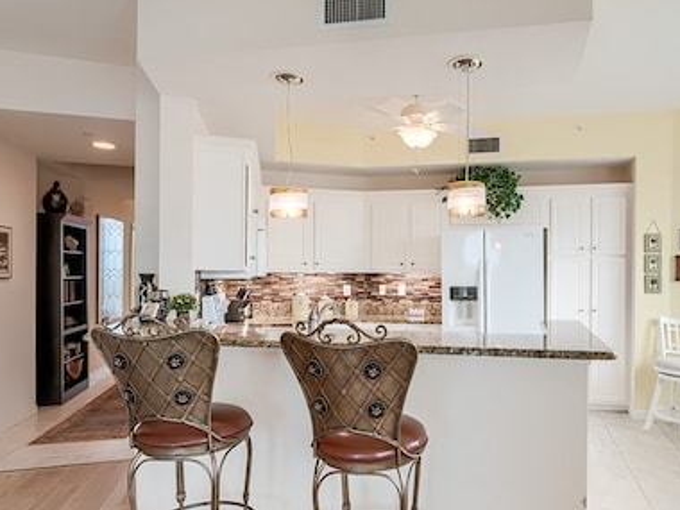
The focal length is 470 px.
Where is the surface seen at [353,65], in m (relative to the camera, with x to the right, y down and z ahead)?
(0.10, -0.99, 2.55)

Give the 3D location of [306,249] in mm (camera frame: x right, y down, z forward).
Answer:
(-298, -50, 5329)

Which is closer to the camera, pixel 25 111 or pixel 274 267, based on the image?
pixel 25 111

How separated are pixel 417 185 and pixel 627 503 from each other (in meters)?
3.85

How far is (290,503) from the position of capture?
96.7 inches

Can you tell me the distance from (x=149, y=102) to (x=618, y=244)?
4229mm

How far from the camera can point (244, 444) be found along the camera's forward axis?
2549 mm

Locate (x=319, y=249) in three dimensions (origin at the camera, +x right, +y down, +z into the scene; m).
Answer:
(-0.17, -0.05, 5.33)

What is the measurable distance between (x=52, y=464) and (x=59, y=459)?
0.31 feet

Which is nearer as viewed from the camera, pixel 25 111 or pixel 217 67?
pixel 217 67

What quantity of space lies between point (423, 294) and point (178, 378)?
12.5 feet

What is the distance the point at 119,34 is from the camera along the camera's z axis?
11.2 ft

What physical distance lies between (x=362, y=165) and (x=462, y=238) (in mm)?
1373

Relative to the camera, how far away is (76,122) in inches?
161

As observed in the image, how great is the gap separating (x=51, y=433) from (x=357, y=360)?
406 centimetres

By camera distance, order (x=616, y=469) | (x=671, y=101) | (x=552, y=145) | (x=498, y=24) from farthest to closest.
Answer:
1. (x=552, y=145)
2. (x=671, y=101)
3. (x=616, y=469)
4. (x=498, y=24)

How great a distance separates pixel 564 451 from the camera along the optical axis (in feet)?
6.42

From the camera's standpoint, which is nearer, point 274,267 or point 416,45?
point 416,45

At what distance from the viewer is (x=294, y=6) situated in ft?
7.99

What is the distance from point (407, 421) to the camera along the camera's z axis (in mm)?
1879

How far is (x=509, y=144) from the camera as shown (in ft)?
15.5

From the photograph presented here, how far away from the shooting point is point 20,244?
4.99 m

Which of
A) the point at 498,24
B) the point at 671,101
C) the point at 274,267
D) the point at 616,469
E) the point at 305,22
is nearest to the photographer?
the point at 498,24
